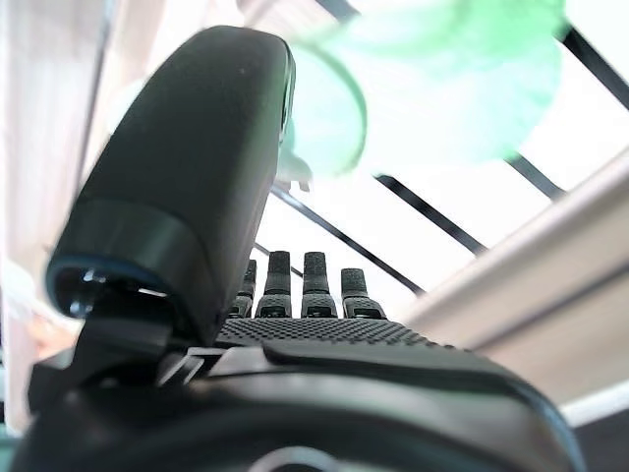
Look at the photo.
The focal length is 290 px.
[INFO] distance from camera to point (156, 376) (centimetres): 5.2
[INFO] foreground pick, point (312, 24) vs point (276, 237): point (312, 24)
[INFO] point (483, 346) distance from lens (centimetres): 25.1
[INFO] spatial distance point (483, 346) to point (558, 132) (centimetres): 17.9
[INFO] line length point (312, 24) to point (600, 100) (centimetres): 22.2
[INFO] point (600, 100) camera distance (centimetres): 21.5
